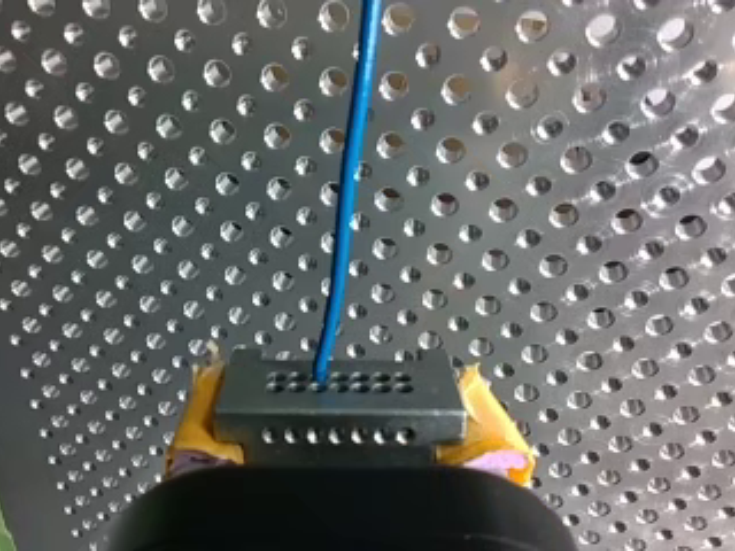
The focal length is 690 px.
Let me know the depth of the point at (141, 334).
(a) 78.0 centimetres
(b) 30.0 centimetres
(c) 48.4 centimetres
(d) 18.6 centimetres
b
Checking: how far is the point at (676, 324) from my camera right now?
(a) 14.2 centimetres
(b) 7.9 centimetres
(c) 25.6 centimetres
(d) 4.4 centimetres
c
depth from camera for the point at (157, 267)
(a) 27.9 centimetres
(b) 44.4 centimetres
a
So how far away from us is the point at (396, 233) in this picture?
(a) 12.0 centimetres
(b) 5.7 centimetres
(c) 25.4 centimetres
c
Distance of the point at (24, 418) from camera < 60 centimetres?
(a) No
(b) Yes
b
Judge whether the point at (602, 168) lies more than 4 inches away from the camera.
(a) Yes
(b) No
a
